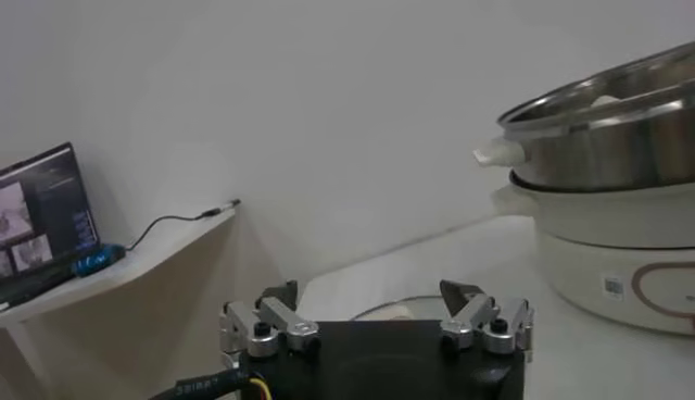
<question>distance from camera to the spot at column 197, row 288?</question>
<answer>Approximately 82.1 centimetres.</answer>
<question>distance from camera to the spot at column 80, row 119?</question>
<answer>Approximately 75.4 centimetres.</answer>
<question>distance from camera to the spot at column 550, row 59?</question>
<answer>Approximately 66.0 centimetres.</answer>
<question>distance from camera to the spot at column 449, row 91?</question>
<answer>Approximately 68.7 centimetres.</answer>
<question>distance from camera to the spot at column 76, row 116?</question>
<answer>Approximately 75.4 centimetres.</answer>
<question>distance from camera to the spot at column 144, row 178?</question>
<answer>Approximately 77.2 centimetres.</answer>
